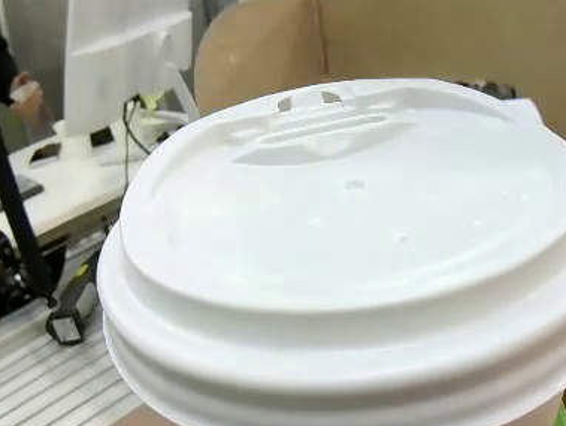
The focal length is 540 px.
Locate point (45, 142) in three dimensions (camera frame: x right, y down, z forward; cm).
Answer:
(-56.5, -16.8, 120.2)

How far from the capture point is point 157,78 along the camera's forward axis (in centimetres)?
94.5

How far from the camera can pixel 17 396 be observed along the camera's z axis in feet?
1.843

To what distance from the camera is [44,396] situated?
558 millimetres

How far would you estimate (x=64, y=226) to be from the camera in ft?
2.584

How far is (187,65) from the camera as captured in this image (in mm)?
1171

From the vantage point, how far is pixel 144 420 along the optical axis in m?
0.312

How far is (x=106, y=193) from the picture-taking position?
82.8 cm

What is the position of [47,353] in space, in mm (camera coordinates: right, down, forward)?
(-305, 172, 635)

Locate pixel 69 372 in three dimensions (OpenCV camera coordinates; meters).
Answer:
(-0.257, 0.184, 0.593)

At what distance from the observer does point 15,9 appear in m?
2.316

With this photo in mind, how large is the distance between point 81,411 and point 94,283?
0.240 m

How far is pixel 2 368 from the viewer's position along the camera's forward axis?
61.4 cm
